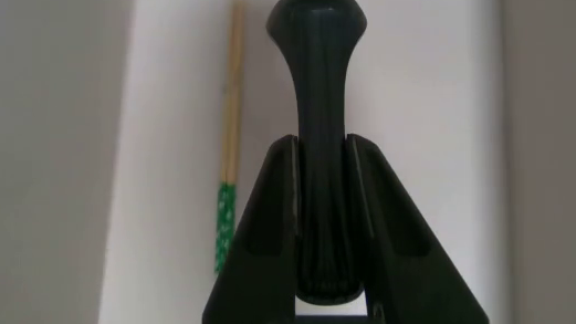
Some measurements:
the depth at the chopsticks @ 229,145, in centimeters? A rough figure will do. 30 cm or so.
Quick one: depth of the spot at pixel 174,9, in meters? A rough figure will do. Estimated at 0.31 m.
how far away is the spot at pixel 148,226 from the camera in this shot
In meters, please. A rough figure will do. Depth: 0.30 m.
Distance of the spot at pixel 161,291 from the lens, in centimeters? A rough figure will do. Maybe 30 cm.
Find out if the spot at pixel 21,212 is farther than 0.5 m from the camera No.
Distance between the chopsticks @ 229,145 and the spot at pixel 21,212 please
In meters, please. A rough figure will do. Just about 0.15 m.
